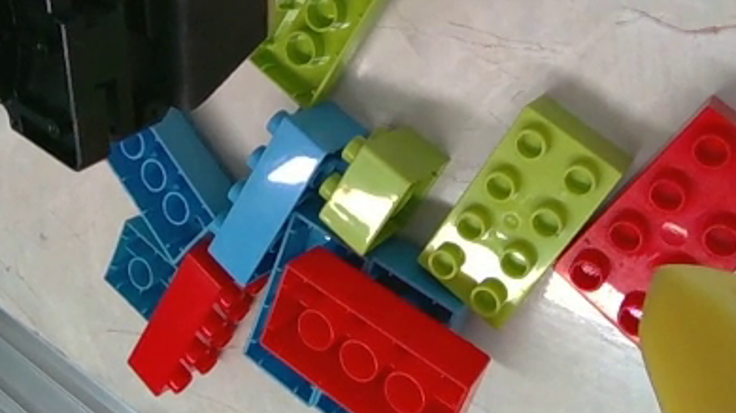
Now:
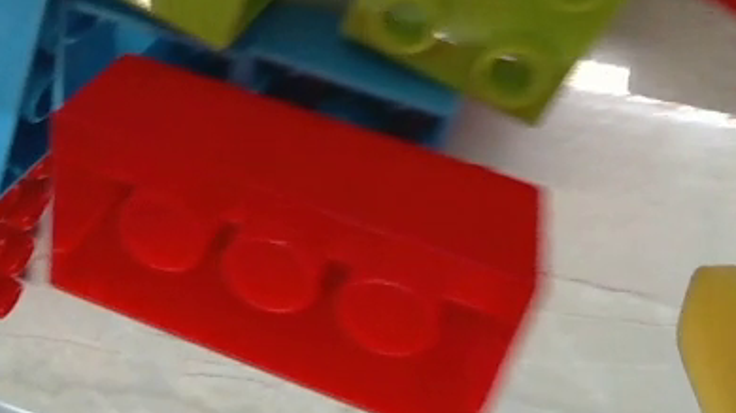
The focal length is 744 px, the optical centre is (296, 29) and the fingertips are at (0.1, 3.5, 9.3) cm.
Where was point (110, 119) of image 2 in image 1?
[307, 273]
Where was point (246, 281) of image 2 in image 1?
[348, 363]
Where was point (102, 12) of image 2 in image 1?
[311, 223]
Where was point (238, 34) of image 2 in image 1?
[369, 250]
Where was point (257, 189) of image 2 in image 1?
[362, 319]
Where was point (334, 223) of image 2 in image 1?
[391, 342]
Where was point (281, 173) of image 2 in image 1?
[373, 315]
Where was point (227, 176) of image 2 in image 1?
[350, 310]
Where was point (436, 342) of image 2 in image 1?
[425, 410]
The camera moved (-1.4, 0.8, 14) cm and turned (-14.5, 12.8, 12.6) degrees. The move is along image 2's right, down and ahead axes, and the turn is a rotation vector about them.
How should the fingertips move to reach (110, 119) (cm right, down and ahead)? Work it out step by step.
Same point in image 1: (307, 273)
Lens distortion: small
With the camera's turn undone = (307, 273) rotated by (14.5, -12.8, -12.6) degrees = (174, 89)
Shift in x = 174 - 110 = 64 px
Pixels from centre = 174 - 296 = -122 px
Depth = (focal length * move right - pixels from centre * move ahead) / shift = (744 * (-1.4) - (-122) * 14) / 64 = (-1041.6 - (-1708)) / 64 = 666.4 / 64 = 10.4 cm
Right of the camera = (x - centre x) * depth / focal length = (110 - 296) * 10.4 / 744 = -2.6 cm
Down from the camera = (y - centre y) * depth / focal length = (119 - 29) * 10.4 / 744 = 1.3 cm
From the fingertips = (right, down, depth) - fingertips = (-2.6, 1.3, 10.4) - (0.1, 3.5, 9.3) = (-2.7, -2.2, 1.1) cm
Between the fingers? no
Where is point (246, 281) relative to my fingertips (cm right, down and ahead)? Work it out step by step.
Same point in image 1: (348, 363)
Lens distortion: small
With the camera's turn undone = (348, 363) rotated by (14.5, -12.8, -12.6) degrees = (231, 157)
Shift in y = 157 - 281 = -124 px
Pixels from centre = 157 - 29 = 128 px
Depth = (focal length * move down - pixels from centre * move ahead) / shift = (744 * 0.8 - 128 * 14) / (-124) = (595.2 - 1792) / (-124) = -1196.8 / (-124) = 9.7 cm
Right of the camera = (x - centre x) * depth / focal length = (246 - 296) * 9.7 / 744 = -0.7 cm
Down from the camera = (y - centre y) * depth / focal length = (281 - 29) * 9.7 / 744 = 3.3 cm
From the fingertips = (right, down, depth) - fingertips = (-0.7, 3.3, 9.7) - (0.1, 3.5, 9.3) = (-0.8, -0.2, 0.4) cm
Between the fingers? yes
